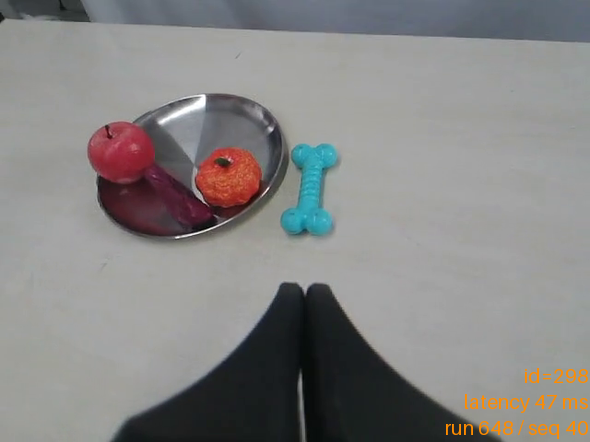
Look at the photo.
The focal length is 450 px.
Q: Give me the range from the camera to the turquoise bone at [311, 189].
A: roughly 54.5 centimetres
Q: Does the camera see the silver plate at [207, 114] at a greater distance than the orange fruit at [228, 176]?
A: yes
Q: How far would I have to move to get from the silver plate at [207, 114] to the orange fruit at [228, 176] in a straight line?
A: roughly 18.3 centimetres
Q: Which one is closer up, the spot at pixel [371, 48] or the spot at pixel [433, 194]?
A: the spot at pixel [433, 194]
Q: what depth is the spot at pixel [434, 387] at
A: roughly 41.3 centimetres
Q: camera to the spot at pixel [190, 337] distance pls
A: roughly 48.1 centimetres
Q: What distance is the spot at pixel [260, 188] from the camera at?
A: roughly 57.9 centimetres
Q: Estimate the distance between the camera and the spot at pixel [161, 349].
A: roughly 47.7 centimetres
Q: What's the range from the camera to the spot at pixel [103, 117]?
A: roughly 73.6 centimetres
